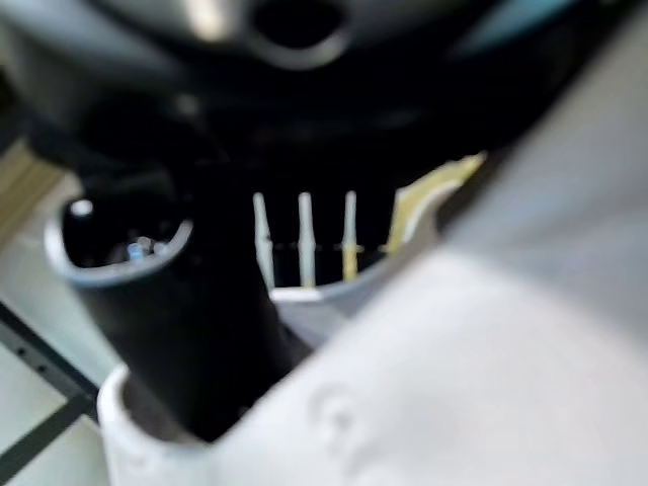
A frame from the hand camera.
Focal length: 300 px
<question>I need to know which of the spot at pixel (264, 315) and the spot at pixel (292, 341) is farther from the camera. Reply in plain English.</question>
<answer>It's the spot at pixel (292, 341).</answer>
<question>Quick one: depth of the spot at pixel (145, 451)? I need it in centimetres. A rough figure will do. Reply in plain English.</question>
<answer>About 7 cm.</answer>
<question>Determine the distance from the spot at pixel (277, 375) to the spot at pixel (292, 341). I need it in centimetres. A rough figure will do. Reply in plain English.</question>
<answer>My estimate is 3 cm.</answer>
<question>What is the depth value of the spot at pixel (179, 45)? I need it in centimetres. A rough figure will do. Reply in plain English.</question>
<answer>Somewhere near 4 cm.</answer>
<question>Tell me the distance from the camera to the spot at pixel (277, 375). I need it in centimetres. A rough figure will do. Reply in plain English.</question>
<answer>It's about 8 cm away.</answer>
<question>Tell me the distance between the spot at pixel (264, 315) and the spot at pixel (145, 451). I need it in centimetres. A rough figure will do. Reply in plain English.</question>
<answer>Looks like 4 cm.</answer>
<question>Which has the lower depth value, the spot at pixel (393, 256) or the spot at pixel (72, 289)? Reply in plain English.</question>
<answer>The spot at pixel (72, 289) is nearer the lens.</answer>
